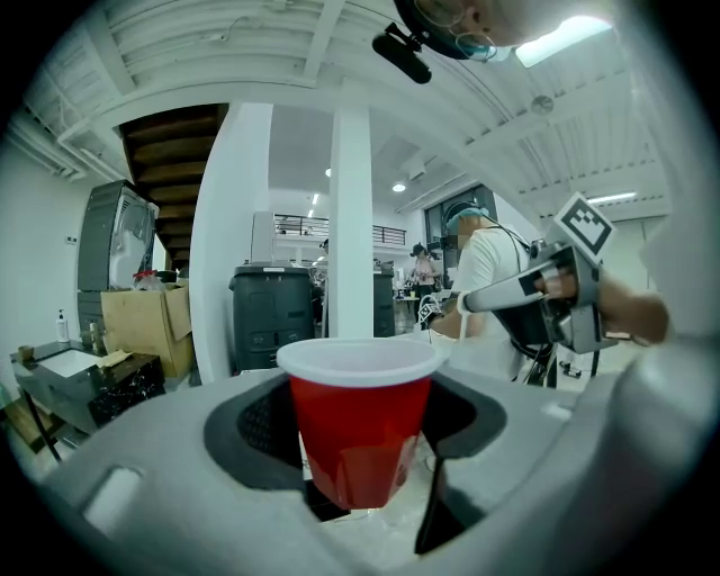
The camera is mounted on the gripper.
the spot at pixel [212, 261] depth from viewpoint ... 0.86 m.
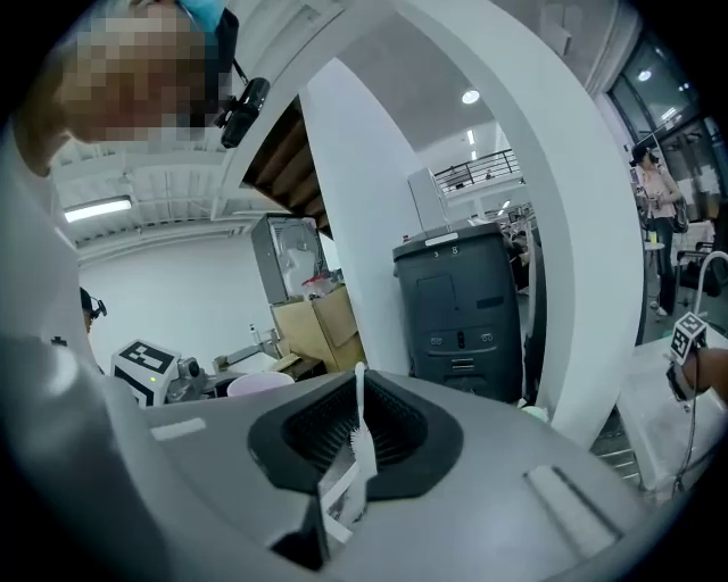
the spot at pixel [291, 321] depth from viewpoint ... 0.95 m.
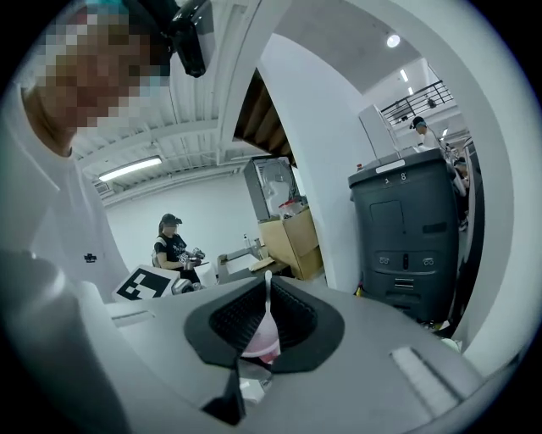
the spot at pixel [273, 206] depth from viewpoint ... 1.55 m.
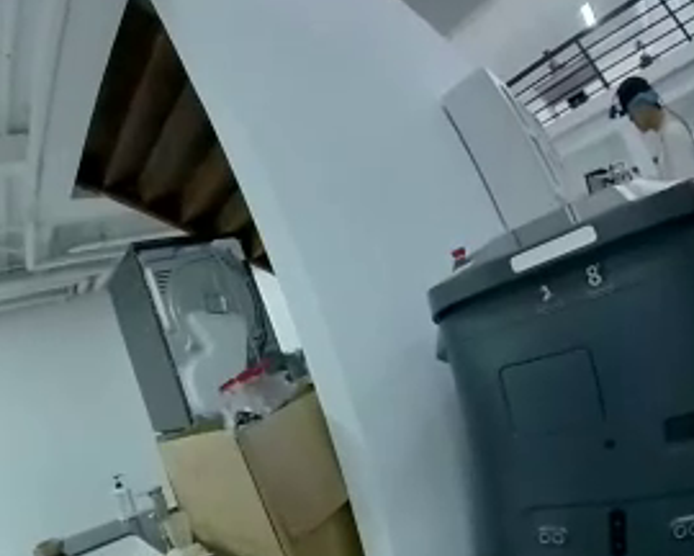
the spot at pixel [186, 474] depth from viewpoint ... 0.89 m.
